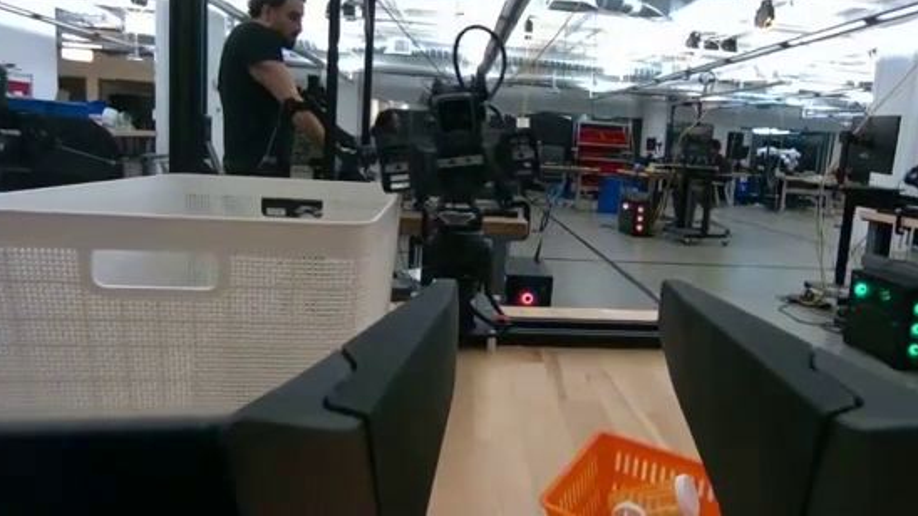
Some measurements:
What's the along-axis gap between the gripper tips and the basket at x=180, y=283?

9.5 inches

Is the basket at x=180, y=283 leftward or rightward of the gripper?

left

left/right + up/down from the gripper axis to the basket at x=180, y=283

9.7 inches to the left; 4.9 inches down

